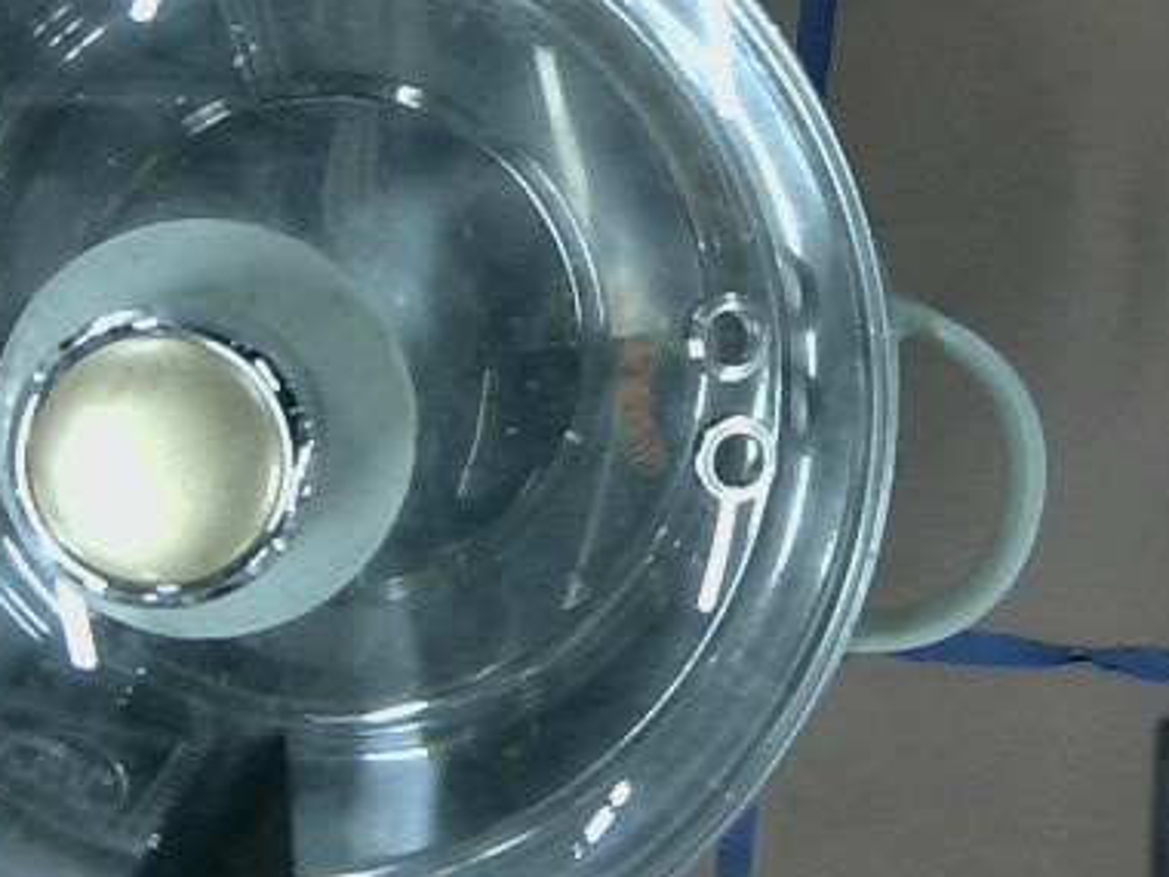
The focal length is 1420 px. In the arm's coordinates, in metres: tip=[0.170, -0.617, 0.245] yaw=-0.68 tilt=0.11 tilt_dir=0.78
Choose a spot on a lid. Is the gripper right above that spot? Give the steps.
Lid: pixel (241, 256)
Going straight down, the gripper lands at: (648, 488)
Gap right in the picture ~ -0.071 m
Gap up in the picture ~ 0.059 m
Picture right, in the arm's axes = (cos(yaw), sin(yaw)) = (cos(-0.68), sin(-0.68)) = (0.778, -0.629)
Picture up, in the arm's axes = (-sin(yaw), cos(yaw)) = (0.629, 0.778)
Move = gap right * picture right + gap up * picture up = -0.071 * (0.778, -0.629) + 0.059 * (0.629, 0.778) = (-0.018, 0.091) m
Goal = tip + move = (0.170, -0.617) + (-0.018, 0.091) = (0.152, -0.526) m
Length of the move = sqrt((-0.018)**2 + 0.091**2) = 0.093 m
Lined up (within 0.02 m)? 0.093 >= 0.02, so no
